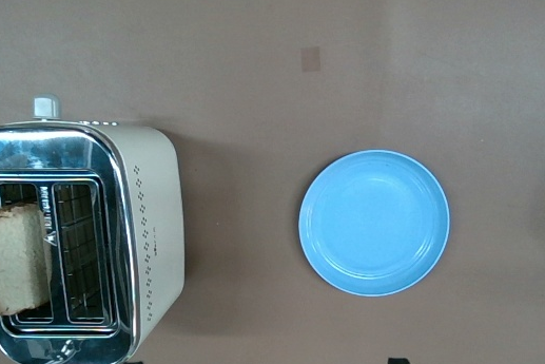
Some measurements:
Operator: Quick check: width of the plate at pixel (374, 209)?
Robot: 0.198 meters.
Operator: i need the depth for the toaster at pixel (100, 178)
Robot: 0.374 meters.
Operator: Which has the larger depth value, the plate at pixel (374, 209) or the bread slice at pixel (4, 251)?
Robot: The plate.
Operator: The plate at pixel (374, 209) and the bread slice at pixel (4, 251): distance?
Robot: 0.415 meters.
